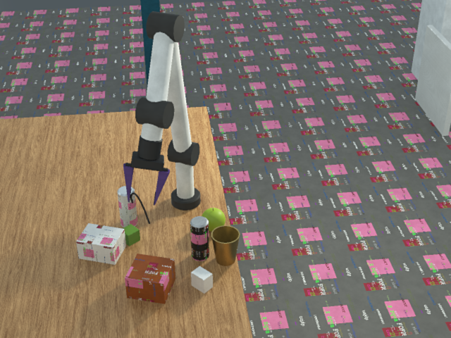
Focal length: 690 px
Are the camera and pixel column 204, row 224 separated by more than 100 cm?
yes
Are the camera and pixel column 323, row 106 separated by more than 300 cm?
yes
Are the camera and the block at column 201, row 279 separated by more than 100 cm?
yes
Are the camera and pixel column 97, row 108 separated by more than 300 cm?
yes
